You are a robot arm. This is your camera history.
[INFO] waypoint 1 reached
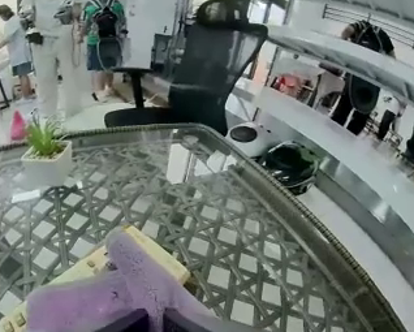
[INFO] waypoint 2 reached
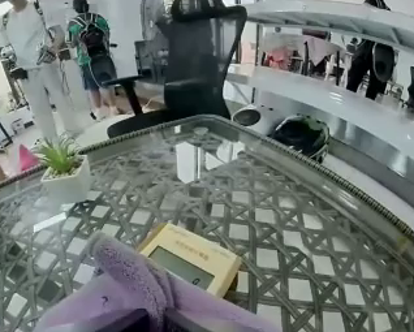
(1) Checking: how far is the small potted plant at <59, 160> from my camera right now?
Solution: 19.7 centimeters
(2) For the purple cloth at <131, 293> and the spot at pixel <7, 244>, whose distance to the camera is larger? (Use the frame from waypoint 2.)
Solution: the spot at pixel <7, 244>
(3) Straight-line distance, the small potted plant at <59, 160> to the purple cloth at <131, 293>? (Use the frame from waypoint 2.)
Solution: 18.9 centimeters
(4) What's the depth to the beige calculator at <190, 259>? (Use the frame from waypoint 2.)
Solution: 14.4 centimeters
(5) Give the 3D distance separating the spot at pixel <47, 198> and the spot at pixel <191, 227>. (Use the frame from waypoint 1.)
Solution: 19.9 centimeters
